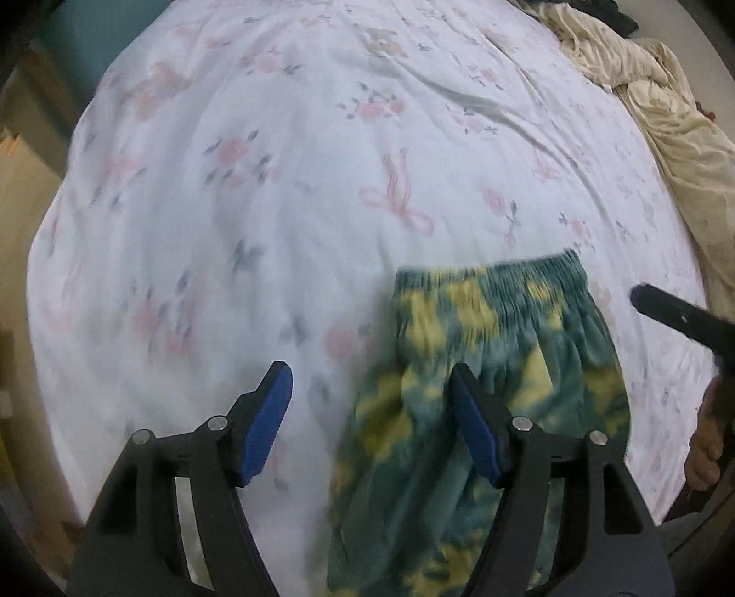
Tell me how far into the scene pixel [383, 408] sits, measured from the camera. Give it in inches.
4.9 in
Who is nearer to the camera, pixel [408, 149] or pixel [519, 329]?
pixel [519, 329]
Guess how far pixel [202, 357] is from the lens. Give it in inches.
4.8 in
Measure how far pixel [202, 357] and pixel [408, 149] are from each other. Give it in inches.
7.2 in
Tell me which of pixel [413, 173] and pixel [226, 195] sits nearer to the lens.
pixel [226, 195]
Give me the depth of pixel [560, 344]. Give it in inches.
5.2 in
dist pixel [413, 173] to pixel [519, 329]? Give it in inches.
4.6 in
